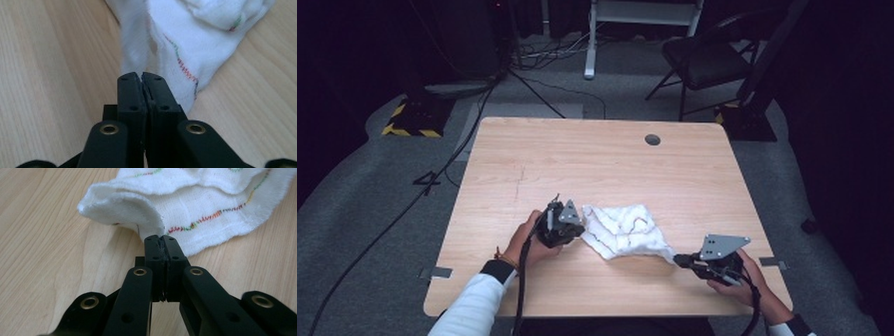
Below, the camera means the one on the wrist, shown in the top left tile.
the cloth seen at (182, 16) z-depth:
18.5 centimeters
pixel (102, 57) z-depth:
16.5 centimeters
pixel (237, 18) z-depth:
17.0 centimeters
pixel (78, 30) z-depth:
17.2 centimeters
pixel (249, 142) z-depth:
15.9 centimeters
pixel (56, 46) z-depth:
16.2 centimeters
